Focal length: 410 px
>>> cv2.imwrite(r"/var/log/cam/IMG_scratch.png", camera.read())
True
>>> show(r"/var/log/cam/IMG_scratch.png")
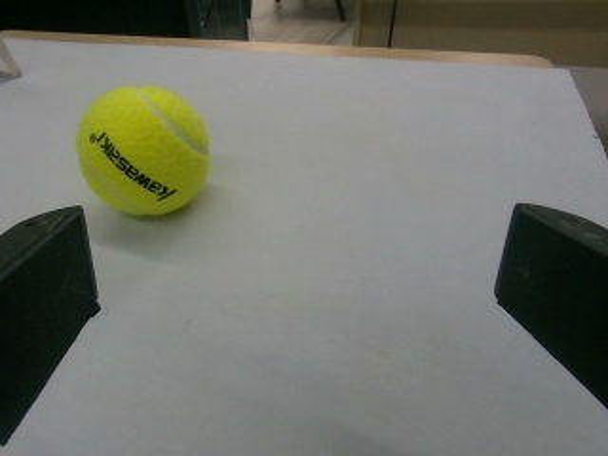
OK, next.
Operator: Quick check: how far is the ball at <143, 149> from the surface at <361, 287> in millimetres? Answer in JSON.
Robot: {"result_mm": 114}
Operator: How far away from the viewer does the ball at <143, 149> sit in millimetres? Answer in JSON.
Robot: {"result_mm": 179}
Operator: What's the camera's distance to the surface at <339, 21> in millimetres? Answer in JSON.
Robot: {"result_mm": 2425}
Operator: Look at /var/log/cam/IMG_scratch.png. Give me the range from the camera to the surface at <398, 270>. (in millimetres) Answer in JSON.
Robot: {"result_mm": 187}
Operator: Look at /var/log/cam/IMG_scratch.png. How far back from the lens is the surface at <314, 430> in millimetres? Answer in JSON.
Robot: {"result_mm": 133}
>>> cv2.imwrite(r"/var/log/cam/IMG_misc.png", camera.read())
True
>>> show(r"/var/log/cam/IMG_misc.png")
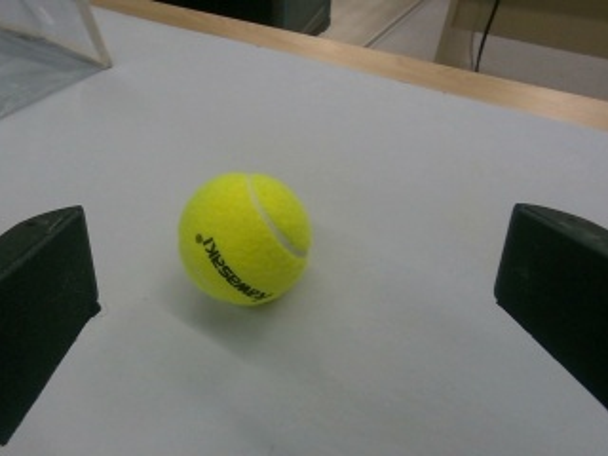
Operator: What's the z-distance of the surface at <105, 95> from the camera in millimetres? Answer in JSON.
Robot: {"result_mm": 366}
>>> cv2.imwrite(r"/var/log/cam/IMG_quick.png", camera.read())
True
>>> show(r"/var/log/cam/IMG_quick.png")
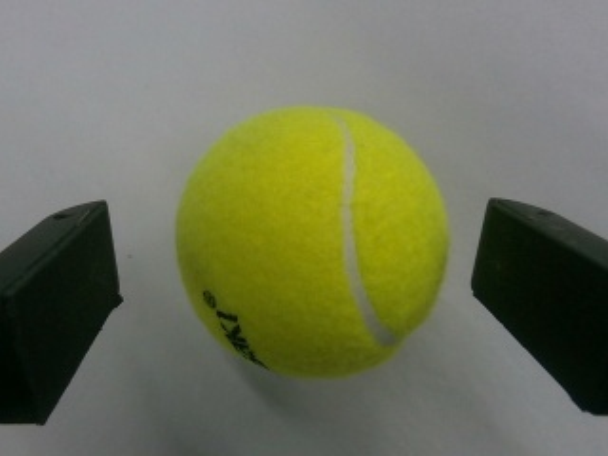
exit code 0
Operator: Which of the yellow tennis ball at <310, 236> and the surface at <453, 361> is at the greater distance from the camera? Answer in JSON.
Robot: {"result": "surface at <453, 361>"}
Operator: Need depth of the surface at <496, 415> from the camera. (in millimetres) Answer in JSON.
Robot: {"result_mm": 139}
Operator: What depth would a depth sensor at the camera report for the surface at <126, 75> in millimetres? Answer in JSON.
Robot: {"result_mm": 143}
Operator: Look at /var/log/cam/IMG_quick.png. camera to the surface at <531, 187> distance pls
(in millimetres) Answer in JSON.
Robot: {"result_mm": 149}
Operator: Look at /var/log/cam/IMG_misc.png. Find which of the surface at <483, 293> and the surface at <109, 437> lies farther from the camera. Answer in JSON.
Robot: {"result": "surface at <483, 293>"}
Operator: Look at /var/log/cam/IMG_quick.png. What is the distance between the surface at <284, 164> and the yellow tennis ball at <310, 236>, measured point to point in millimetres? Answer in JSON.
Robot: {"result_mm": 15}
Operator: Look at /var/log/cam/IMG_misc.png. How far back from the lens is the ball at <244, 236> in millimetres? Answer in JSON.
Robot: {"result_mm": 178}
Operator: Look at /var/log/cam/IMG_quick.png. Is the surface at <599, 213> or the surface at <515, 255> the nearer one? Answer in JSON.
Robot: {"result": "surface at <515, 255>"}
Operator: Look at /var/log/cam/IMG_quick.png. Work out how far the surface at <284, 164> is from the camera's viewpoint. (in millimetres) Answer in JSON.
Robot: {"result_mm": 80}
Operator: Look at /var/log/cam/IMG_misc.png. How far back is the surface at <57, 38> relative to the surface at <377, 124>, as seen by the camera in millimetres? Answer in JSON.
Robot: {"result_mm": 85}
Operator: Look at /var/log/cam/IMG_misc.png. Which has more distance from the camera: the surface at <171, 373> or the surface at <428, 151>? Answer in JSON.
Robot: {"result": "surface at <428, 151>"}
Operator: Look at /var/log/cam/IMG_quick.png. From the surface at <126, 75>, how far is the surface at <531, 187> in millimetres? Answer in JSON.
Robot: {"result_mm": 147}
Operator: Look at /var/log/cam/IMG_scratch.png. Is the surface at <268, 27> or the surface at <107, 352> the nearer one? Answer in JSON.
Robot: {"result": "surface at <107, 352>"}
